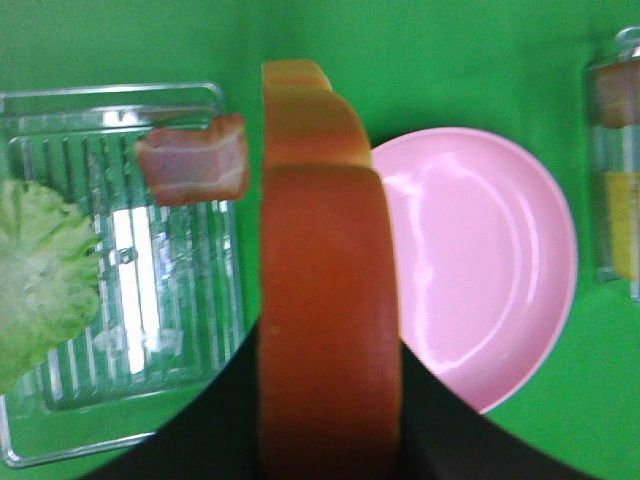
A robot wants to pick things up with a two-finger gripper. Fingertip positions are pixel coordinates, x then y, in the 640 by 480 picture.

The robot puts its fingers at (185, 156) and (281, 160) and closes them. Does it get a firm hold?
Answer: Yes

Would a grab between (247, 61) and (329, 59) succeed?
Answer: No

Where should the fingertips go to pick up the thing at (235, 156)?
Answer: [[203, 160], [264, 154]]

